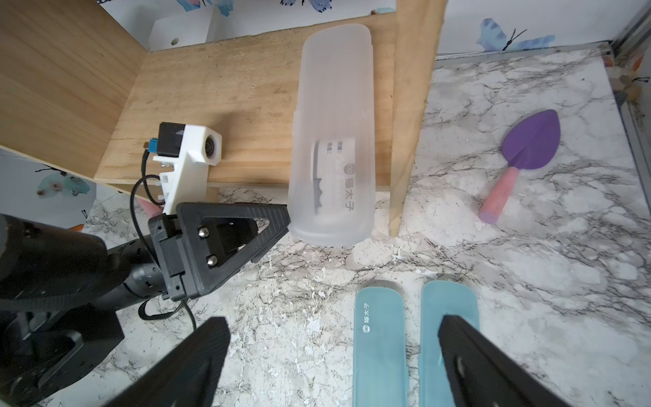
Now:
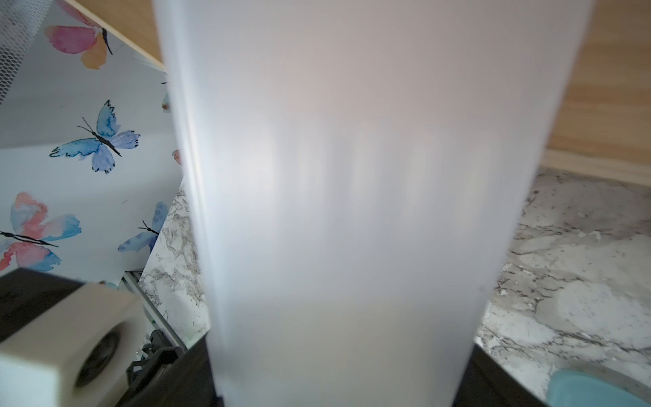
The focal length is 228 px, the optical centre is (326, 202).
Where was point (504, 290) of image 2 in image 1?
[329, 259]
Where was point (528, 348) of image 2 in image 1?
[345, 287]
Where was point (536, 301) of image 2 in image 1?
[344, 259]
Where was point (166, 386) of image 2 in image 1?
on the gripper
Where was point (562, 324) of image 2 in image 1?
[356, 266]
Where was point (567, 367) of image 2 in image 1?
[361, 288]
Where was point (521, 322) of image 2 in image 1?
[340, 273]
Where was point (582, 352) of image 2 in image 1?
[366, 277]
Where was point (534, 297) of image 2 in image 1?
[343, 256]
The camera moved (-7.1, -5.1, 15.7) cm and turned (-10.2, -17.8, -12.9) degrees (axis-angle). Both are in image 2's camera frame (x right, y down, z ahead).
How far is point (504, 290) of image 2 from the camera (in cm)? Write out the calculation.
In image 1: (329, 259)
Lens distortion: small
Without the rotation = (329, 259) rotated by (10.2, 17.8, 12.9) degrees = (392, 226)
Disparity in x = 392 - 504 = -112 px
Pixels from centre = 392 - 326 = 66 px
Depth = (focal length * move right - pixels from centre * move ahead) / disparity = (228 * (-7.1) - 66 * 15.7) / (-112) = (-1618.8 - 1036.2) / (-112) = -2655 / (-112) = 23.7 cm
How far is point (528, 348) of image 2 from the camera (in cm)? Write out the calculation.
In image 1: (345, 287)
Lens distortion: small, but non-square pixels can throw off triangulation
Estimated depth ≈ 22.3 cm
